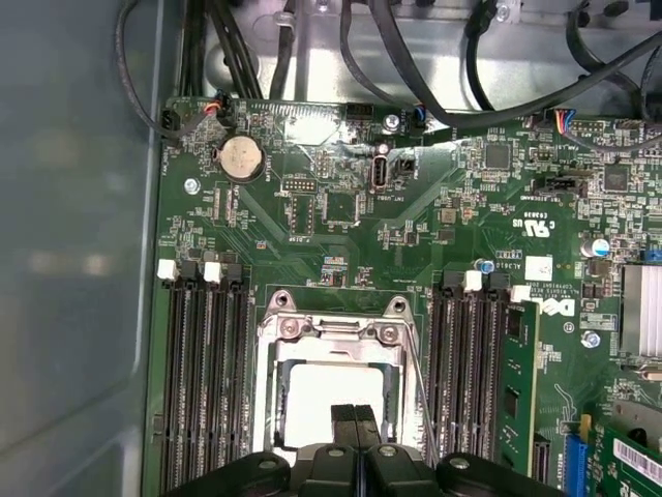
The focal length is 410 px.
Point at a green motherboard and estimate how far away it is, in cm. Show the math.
Position in the image: (364, 206)
Opposite edges: (154, 298), (621, 298)
Span in the image = 621 - 154 = 467 px
Real span ≈ 22.3 cm
Depth = focal length × real span / span in the image = 410 × 22.3 / 467 = 19.6 cm
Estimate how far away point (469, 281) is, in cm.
17.7
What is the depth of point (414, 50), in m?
0.212
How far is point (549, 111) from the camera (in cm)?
18.3
